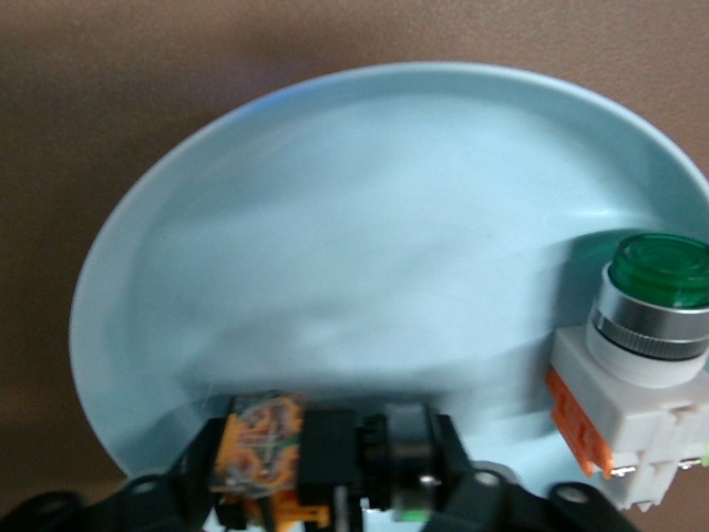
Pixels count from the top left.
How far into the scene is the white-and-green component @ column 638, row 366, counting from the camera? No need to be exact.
The depth is 11 cm.
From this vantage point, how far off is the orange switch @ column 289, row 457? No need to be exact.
Close to 12 cm.
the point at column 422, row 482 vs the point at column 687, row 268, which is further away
The point at column 422, row 482 is farther.
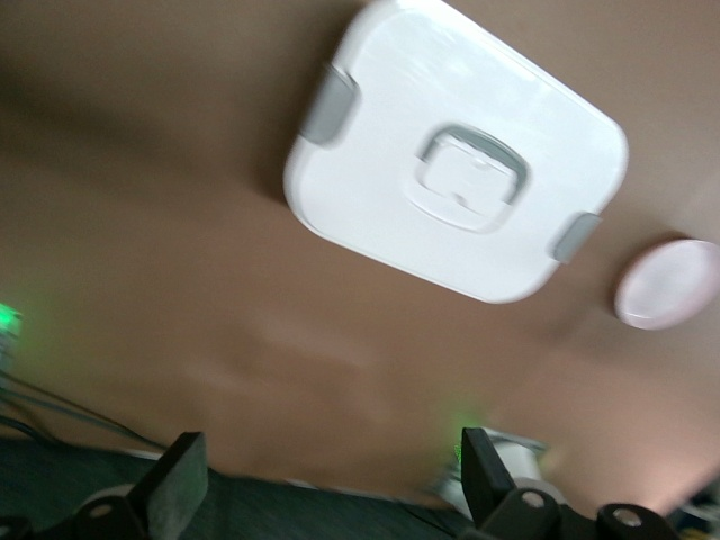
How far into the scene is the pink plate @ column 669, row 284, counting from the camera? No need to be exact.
The depth is 78 cm.
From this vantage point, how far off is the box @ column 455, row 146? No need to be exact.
Close to 43 cm.
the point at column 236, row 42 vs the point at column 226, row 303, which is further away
The point at column 226, row 303 is farther.
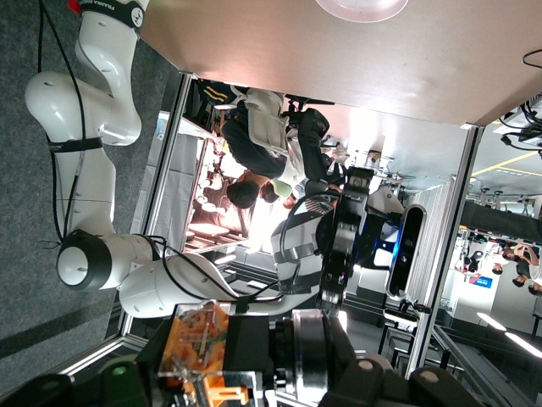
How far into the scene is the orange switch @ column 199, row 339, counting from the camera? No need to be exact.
The depth is 12 cm.
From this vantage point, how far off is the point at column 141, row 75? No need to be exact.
Close to 129 cm.
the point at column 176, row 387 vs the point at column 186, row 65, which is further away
The point at column 186, row 65 is farther.
